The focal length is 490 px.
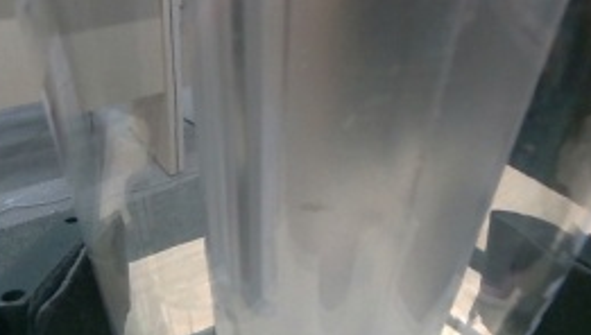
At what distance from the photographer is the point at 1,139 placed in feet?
5.962

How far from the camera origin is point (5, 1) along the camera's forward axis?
1.225m

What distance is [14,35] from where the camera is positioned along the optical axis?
1.269 meters

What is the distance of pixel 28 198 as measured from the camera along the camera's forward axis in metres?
1.512

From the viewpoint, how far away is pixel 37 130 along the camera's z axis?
74.68 inches

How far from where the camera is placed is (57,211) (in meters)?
1.464
